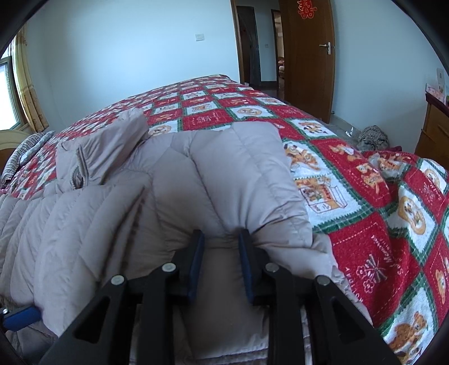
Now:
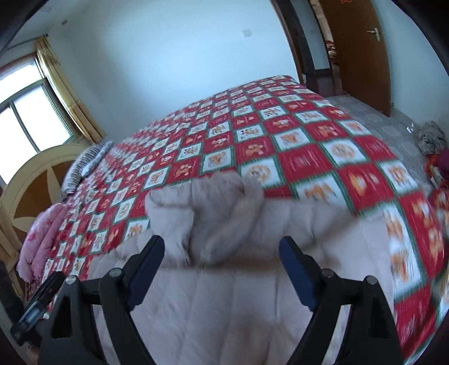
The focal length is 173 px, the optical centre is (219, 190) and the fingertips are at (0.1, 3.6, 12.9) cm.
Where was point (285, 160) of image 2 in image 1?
[188, 119]
